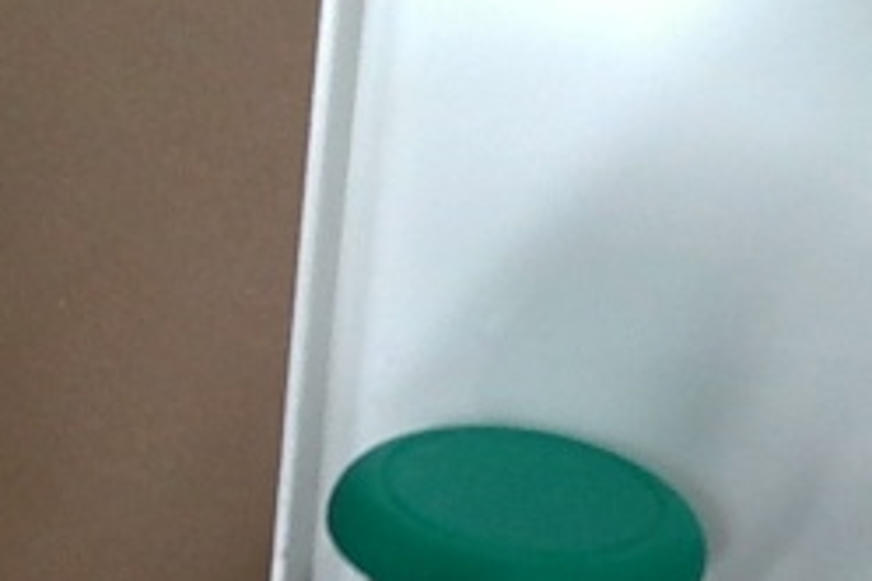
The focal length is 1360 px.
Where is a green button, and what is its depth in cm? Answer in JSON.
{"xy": [516, 540], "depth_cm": 15.5}
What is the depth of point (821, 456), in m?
0.184
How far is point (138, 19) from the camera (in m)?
0.231
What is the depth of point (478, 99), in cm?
18.1
